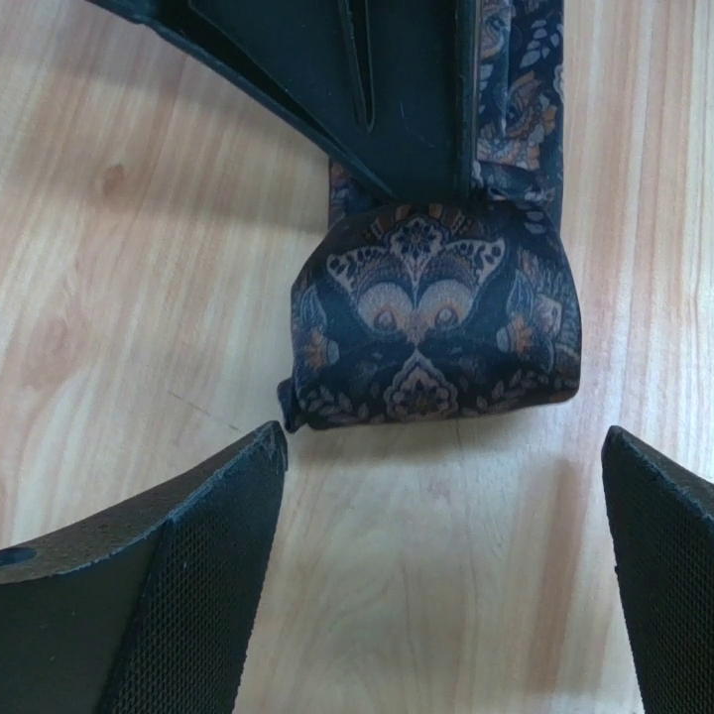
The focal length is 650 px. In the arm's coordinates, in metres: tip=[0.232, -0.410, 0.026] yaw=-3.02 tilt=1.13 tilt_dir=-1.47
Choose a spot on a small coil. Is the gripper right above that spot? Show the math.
Small coil: at (436, 311)
Where the gripper would land: (438, 453)
Error right in the image ≈ -0.003 m
Error up in the image ≈ 0.025 m
Image right, in the arm's axes = (cos(yaw), sin(yaw)) = (cos(-3.02), sin(-3.02)) = (-0.993, -0.121)
Image up, in the arm's axes = (-sin(yaw), cos(yaw)) = (0.121, -0.993)
Move = error right × image right + error up × image up = -0.003 × (-0.993, -0.121) + 0.025 × (0.121, -0.993) = (0.006, -0.024) m
Target = tip + move = (0.232, -0.410) + (0.006, -0.024) = (0.238, -0.434) m
Distance to move = √(0.006² + (-0.024)²) = 0.025 m
Lined up (within 0.02 m)? 0.025 ≥ 0.02, so no
